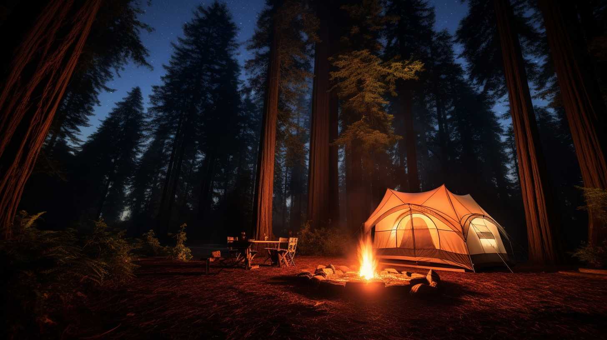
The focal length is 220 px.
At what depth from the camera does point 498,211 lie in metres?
18.2

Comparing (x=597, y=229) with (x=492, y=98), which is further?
(x=492, y=98)

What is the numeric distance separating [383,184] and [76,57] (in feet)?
64.5

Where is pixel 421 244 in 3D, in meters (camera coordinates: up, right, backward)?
(-2.67, 4.22, -7.78)

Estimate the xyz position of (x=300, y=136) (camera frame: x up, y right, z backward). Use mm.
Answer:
(2060, -168, -13531)

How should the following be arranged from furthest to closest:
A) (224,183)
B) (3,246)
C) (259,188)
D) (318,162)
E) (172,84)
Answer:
(224,183)
(172,84)
(318,162)
(259,188)
(3,246)

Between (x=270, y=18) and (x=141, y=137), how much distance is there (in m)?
26.4

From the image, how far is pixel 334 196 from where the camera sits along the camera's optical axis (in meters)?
11.9

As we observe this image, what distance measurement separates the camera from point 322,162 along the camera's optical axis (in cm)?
1178

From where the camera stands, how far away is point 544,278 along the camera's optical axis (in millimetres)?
5141

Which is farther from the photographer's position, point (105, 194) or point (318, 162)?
point (105, 194)

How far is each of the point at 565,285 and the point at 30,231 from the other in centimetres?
922

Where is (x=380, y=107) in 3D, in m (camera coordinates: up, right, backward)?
(3.70, 4.51, -12.84)

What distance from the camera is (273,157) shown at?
962cm

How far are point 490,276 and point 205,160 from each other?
83.7ft

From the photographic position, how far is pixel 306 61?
544 inches

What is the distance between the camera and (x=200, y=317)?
2.67m

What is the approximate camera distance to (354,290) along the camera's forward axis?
13.5 ft

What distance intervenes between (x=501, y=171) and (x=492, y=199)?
292 inches

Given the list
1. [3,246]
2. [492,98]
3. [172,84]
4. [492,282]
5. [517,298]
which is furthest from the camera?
[172,84]

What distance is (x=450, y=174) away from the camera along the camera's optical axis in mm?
20266

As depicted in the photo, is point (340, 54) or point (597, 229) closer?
point (597, 229)

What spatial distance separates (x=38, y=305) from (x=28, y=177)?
153 centimetres
